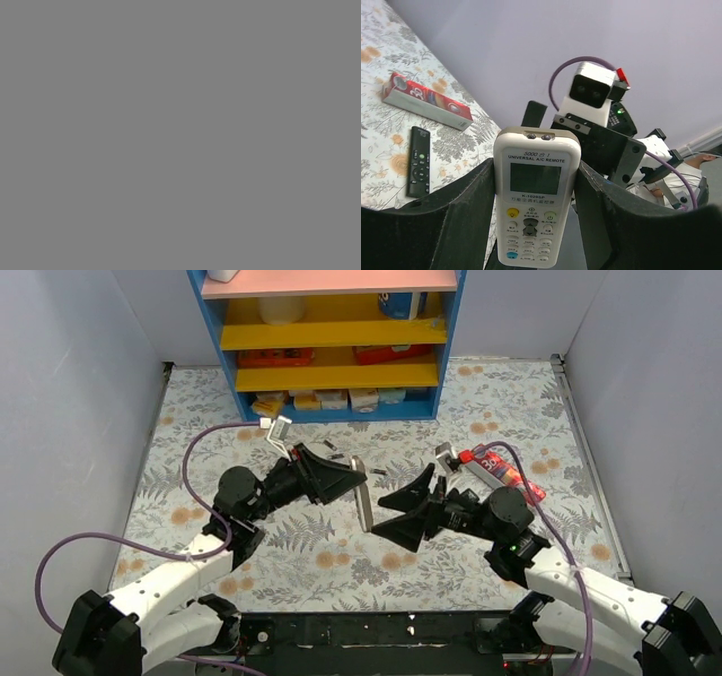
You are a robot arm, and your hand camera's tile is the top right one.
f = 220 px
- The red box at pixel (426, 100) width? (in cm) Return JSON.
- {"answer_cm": 6.7}
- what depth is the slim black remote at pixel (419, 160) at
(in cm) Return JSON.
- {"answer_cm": 40.8}
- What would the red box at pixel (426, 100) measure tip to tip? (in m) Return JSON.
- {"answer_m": 0.196}
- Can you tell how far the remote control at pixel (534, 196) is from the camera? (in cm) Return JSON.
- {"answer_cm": 13.9}
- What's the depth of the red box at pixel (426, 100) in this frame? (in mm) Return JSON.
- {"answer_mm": 477}
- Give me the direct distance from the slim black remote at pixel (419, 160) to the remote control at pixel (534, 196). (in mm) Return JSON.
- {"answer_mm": 346}
